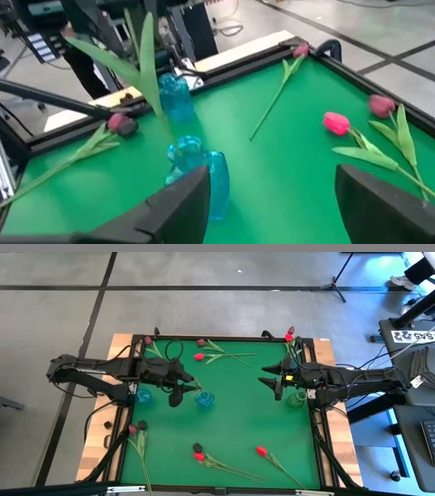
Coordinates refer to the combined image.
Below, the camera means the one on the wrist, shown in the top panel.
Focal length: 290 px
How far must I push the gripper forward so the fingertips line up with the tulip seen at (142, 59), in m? 0.227
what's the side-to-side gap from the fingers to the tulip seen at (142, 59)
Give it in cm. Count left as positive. +12.2
